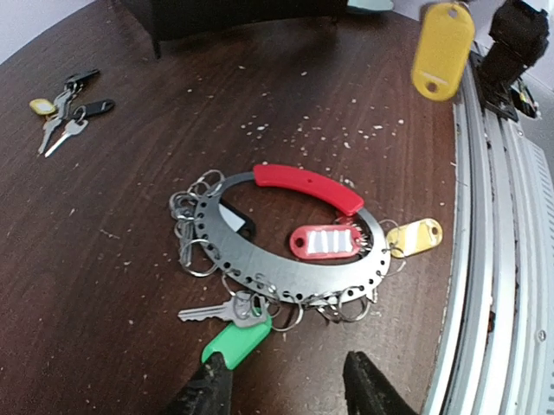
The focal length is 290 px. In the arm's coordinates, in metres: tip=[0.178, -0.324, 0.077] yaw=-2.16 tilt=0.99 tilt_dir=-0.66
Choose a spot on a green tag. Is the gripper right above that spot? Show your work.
Green tag: pixel (235, 341)
Where the gripper would land: (275, 369)
Gap right in the image ≈ -0.023 m
Gap up in the image ≈ 0.015 m
Image right, in the arm's axes = (cos(yaw), sin(yaw)) = (cos(-2.16), sin(-2.16)) = (-0.556, -0.831)
Image up, in the arm's axes = (-sin(yaw), cos(yaw)) = (0.831, -0.556)
Move = gap right * image right + gap up * image up = -0.023 * (-0.556, -0.831) + 0.015 * (0.831, -0.556) = (0.025, 0.011) m
Goal = tip + move = (0.178, -0.324) + (0.025, 0.011) = (0.203, -0.313) m
Length of the move = sqrt(0.025^2 + 0.011^2) = 0.027 m
Lined up (within 0.02 m)? 0.027 >= 0.02, so no
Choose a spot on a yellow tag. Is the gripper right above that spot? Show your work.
Yellow tag: pixel (448, 28)
Where the gripper would land: (275, 369)
Gap right in the image ≈ 0.059 m
Gap up in the image ≈ 0.111 m
Image right, in the arm's axes = (cos(yaw), sin(yaw)) = (cos(-2.16), sin(-2.16)) = (-0.556, -0.831)
Image up, in the arm's axes = (-sin(yaw), cos(yaw)) = (0.831, -0.556)
Move = gap right * image right + gap up * image up = 0.059 * (-0.556, -0.831) + 0.111 * (0.831, -0.556) = (0.059, -0.111) m
Goal = tip + move = (0.178, -0.324) + (0.059, -0.111) = (0.237, -0.435) m
Length of the move = sqrt(0.059^2 + (-0.111)^2) = 0.126 m
Lined up (within 0.02 m)? 0.126 >= 0.02, so no
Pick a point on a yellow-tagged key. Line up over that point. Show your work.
Yellow-tagged key: pixel (41, 105)
Where the gripper would land: (275, 369)
Gap right in the image ≈ -0.270 m
Gap up in the image ≈ 0.217 m
Image right, in the arm's axes = (cos(yaw), sin(yaw)) = (cos(-2.16), sin(-2.16)) = (-0.556, -0.831)
Image up, in the arm's axes = (-sin(yaw), cos(yaw)) = (0.831, -0.556)
Move = gap right * image right + gap up * image up = -0.270 * (-0.556, -0.831) + 0.217 * (0.831, -0.556) = (0.330, 0.104) m
Goal = tip + move = (0.178, -0.324) + (0.330, 0.104) = (0.508, -0.220) m
Length of the move = sqrt(0.330^2 + 0.104^2) = 0.346 m
Lined up before the move (within 0.02 m)? 0.346 >= 0.02, so no
